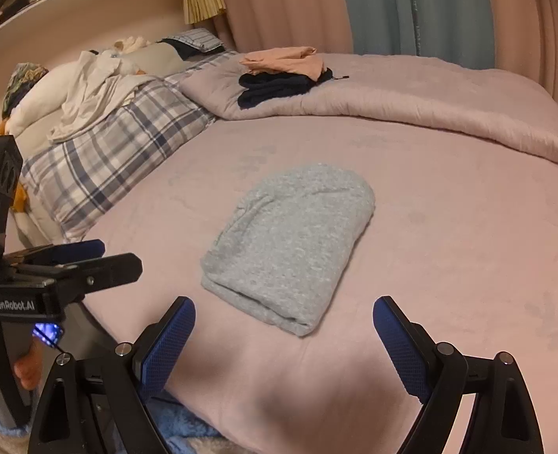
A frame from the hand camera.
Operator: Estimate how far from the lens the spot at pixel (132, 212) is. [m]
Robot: Around 0.521 m.
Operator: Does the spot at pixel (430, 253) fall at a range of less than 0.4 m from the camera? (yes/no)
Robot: Yes
